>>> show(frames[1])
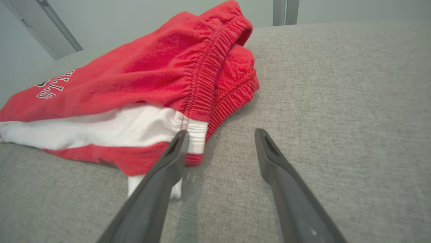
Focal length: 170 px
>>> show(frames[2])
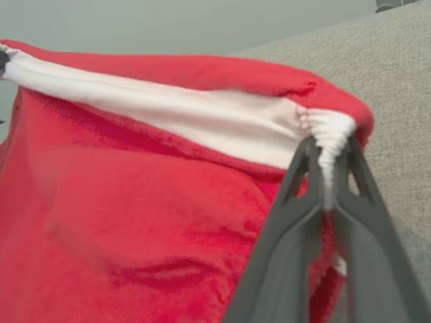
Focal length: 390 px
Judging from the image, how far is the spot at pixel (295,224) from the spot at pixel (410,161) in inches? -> 4.2 in
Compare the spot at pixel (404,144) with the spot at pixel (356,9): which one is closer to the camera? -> The spot at pixel (404,144)
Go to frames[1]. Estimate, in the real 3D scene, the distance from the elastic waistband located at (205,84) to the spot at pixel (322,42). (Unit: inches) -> 6.8 in
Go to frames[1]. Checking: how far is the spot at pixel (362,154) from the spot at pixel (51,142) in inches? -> 9.8 in
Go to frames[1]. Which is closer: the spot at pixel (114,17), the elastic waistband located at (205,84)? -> The elastic waistband located at (205,84)
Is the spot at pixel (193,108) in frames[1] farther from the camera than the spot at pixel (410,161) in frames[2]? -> No
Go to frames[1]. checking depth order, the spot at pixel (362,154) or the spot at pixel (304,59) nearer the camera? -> The spot at pixel (362,154)
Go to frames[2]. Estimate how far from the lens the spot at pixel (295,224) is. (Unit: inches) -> 3.0 in
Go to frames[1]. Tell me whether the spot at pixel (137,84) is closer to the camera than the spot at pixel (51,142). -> Yes
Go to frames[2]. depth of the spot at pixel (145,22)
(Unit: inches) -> 28.7 in
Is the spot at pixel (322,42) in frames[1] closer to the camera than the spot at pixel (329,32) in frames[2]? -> Yes
